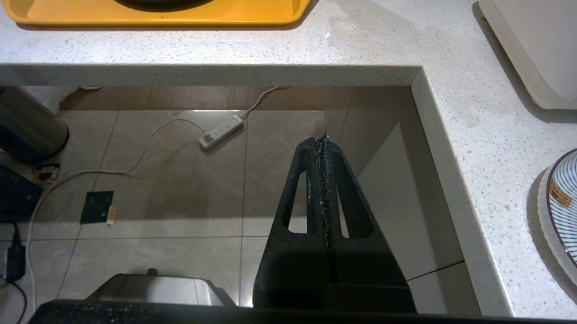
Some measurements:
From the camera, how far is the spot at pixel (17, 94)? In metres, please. 1.048 metres
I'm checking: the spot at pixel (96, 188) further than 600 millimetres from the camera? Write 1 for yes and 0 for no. 1
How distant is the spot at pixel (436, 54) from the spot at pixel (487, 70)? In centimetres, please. 6.7 centimetres
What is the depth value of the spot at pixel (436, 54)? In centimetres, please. 37.9 centimetres
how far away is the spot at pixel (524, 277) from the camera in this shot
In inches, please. 9.7 inches
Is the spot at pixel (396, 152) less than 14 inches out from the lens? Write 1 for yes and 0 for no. 0
